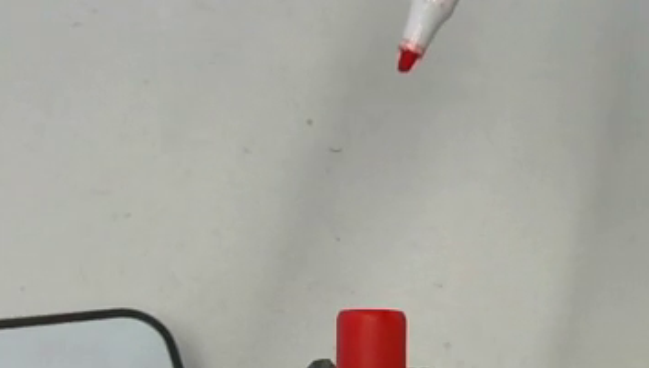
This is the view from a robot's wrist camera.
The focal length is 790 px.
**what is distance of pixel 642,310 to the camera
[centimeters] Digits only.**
44

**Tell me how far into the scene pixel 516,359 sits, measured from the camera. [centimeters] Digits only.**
43

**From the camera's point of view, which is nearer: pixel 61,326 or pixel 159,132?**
pixel 61,326

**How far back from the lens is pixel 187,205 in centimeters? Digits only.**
51

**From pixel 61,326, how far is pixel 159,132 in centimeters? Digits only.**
18

